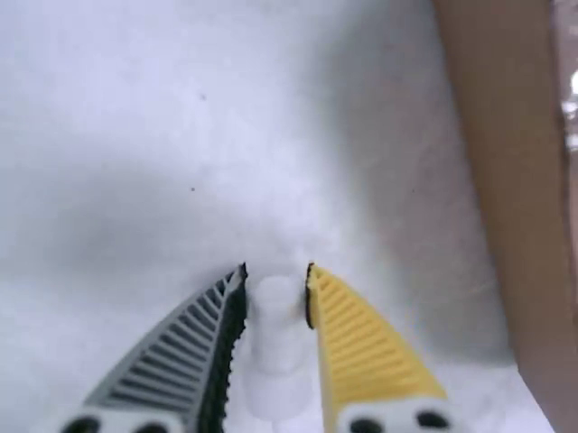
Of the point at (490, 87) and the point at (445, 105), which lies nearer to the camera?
The point at (490, 87)
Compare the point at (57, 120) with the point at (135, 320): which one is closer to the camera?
The point at (57, 120)
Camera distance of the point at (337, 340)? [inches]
3.8 inches
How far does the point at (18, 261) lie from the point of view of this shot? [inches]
4.8 inches
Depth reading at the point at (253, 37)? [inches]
3.8 inches
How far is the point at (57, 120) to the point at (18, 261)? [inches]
1.9 inches
